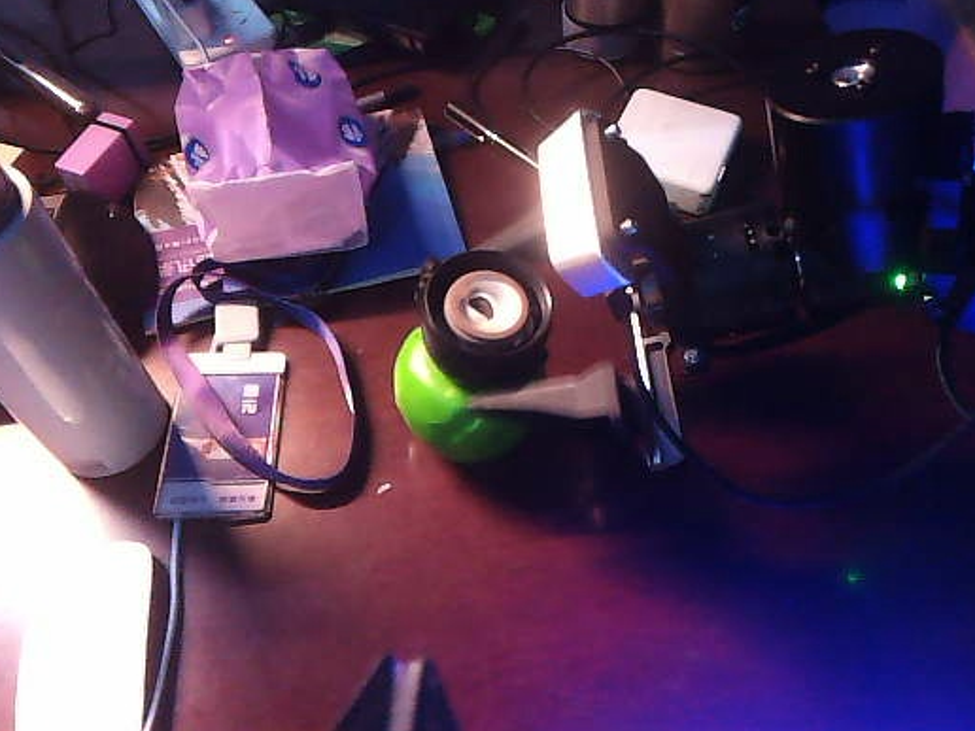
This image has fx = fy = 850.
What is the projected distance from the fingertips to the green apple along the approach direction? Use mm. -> 290 millimetres from the fingertips.
